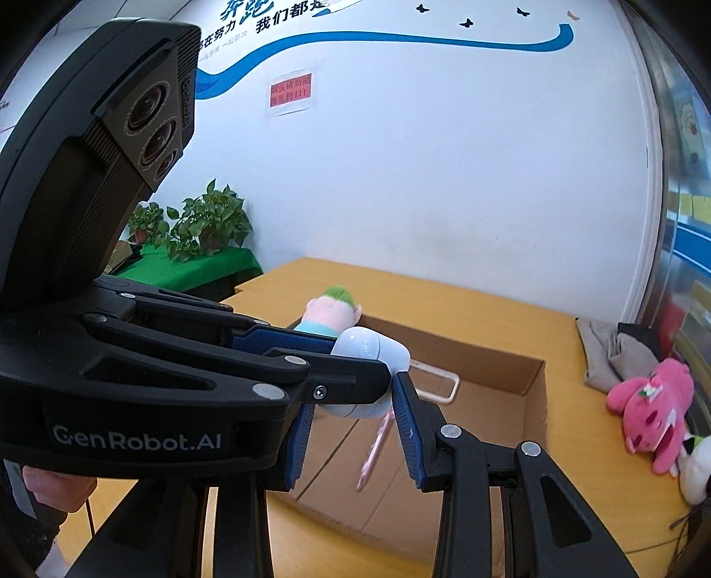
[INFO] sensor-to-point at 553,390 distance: 0.419 m
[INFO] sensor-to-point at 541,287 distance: 0.736 m
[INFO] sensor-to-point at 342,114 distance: 0.816 m
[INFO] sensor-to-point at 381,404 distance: 0.113 m
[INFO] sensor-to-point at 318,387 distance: 0.083 m
